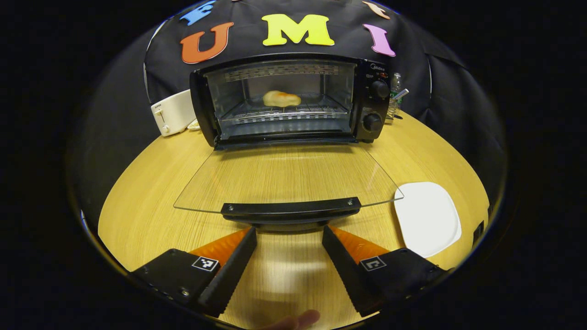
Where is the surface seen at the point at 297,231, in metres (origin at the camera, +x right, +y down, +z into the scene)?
(0.006, 0.076, 0.142)

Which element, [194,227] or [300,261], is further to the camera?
[194,227]

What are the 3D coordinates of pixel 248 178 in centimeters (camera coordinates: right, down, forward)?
(-6.2, 1.5, 20.5)

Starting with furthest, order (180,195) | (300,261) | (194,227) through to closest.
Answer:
(180,195) → (194,227) → (300,261)

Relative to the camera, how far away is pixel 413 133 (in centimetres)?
29.7

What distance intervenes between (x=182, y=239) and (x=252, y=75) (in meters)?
0.33

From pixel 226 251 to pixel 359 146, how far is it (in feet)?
0.88

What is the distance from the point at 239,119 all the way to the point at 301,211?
220 millimetres

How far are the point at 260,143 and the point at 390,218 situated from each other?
230 millimetres

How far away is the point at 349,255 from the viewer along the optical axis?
0.271 feet

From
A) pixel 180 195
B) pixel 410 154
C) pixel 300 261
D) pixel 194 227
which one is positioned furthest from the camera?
pixel 410 154

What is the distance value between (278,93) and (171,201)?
286mm

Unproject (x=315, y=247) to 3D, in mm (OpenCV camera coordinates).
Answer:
(25, 91, 127)

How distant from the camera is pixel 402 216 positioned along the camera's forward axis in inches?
5.05

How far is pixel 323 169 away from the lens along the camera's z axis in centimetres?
20.9

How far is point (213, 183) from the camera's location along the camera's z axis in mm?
200

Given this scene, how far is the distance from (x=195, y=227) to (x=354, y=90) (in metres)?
0.32

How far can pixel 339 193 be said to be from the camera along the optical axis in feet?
0.57

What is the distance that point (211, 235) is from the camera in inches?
5.29

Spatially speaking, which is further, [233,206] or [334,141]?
[334,141]

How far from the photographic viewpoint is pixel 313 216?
4.97 inches

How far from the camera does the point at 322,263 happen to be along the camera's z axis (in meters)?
0.11

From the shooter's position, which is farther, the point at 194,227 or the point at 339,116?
the point at 339,116
